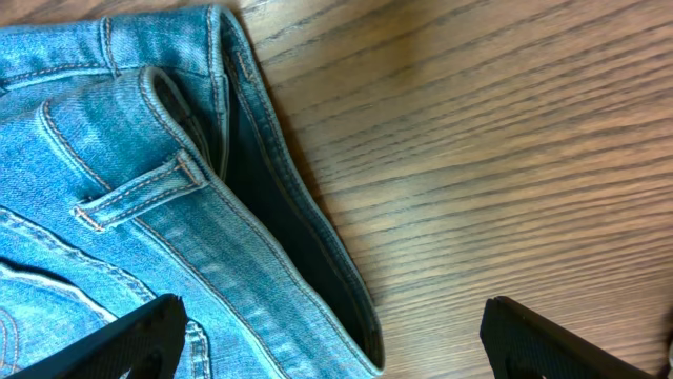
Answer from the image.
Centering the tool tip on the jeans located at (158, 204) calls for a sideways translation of 5.8 cm left.
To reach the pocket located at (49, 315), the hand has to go left.
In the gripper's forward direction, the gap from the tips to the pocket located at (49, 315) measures 4.7 cm.
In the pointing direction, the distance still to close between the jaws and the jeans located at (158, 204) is 2.7 cm.
